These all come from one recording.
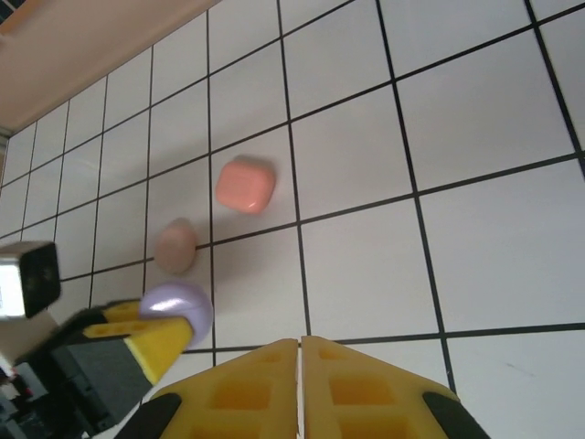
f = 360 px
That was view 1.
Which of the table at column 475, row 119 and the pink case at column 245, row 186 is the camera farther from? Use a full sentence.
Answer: Between the table at column 475, row 119 and the pink case at column 245, row 186, the one lying at greater depth is the pink case.
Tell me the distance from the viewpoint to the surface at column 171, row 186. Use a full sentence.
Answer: From the viewpoint of this photo, the surface at column 171, row 186 is 16.1 inches away.
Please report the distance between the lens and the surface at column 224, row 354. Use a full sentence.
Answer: Judging by eye, the surface at column 224, row 354 is 12.7 inches from the camera.
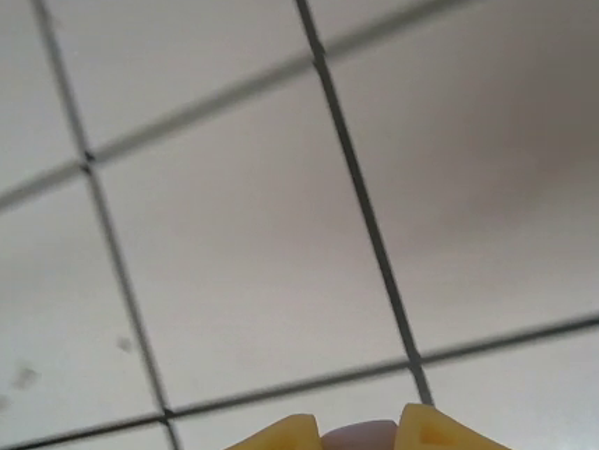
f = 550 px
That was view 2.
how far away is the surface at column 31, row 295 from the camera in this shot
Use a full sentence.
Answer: Along the camera's viewing axis, the surface at column 31, row 295 is 9.2 inches out.
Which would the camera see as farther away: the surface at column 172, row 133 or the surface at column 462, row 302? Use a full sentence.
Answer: When the surface at column 172, row 133 and the surface at column 462, row 302 are compared by camera distance, the farther is the surface at column 172, row 133.
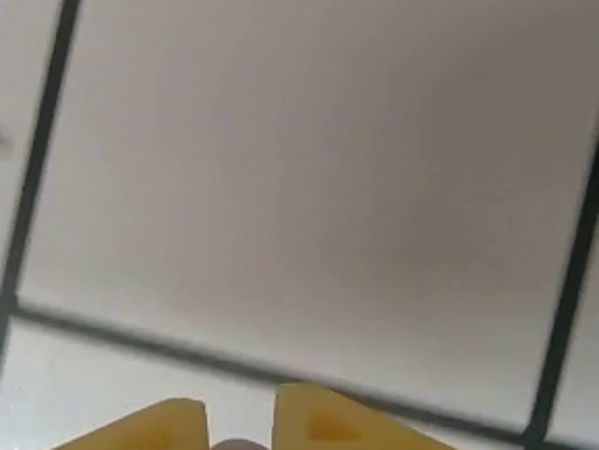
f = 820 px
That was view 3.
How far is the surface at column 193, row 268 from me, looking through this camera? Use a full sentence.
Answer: The surface at column 193, row 268 lies at roughly 6.0 inches from the camera.
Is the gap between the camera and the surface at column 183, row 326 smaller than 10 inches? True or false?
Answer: True
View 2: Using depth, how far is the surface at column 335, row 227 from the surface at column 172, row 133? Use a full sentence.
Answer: Taking depth into account, the surface at column 335, row 227 and the surface at column 172, row 133 are 2.7 inches apart.
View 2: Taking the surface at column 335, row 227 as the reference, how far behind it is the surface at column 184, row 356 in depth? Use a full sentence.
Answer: The distance from the camera to the surface at column 184, row 356 exceeds that to the surface at column 335, row 227 by 1.1 inches.
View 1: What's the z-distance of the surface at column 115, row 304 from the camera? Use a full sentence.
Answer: In camera coordinates, the surface at column 115, row 304 has a depth of 10.5 inches.
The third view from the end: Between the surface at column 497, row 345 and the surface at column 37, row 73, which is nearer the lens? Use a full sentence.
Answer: Checking the surface at column 37, row 73 against the surface at column 497, row 345, the one with less depth is the surface at column 497, row 345.
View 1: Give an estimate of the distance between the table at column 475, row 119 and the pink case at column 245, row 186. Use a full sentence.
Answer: The pink case at column 245, row 186 lies at a distance from the table at column 475, row 119 of about 7.5 inches.
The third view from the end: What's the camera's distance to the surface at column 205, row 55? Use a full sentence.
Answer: The range from the camera to the surface at column 205, row 55 is 16.8 inches.
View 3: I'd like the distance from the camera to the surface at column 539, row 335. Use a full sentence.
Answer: The scene depth at the surface at column 539, row 335 is 6.0 inches.
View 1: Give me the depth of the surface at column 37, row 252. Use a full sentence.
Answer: The camera is separated from the surface at column 37, row 252 by 9.1 inches.
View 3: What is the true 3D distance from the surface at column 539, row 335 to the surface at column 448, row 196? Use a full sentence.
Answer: The actual distance between the surface at column 539, row 335 and the surface at column 448, row 196 is close to 1.2 inches.
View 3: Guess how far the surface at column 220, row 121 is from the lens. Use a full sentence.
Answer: The surface at column 220, row 121 is at a depth of 5.8 inches.
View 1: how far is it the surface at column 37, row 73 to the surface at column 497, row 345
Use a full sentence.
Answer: Measured point to point, the surface at column 37, row 73 and the surface at column 497, row 345 are 28.3 inches apart.
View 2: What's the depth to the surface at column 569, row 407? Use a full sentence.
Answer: The scene depth at the surface at column 569, row 407 is 5.9 inches.
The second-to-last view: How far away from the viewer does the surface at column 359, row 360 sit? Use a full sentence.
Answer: The z-distance from the camera to the surface at column 359, row 360 is 6.9 inches.
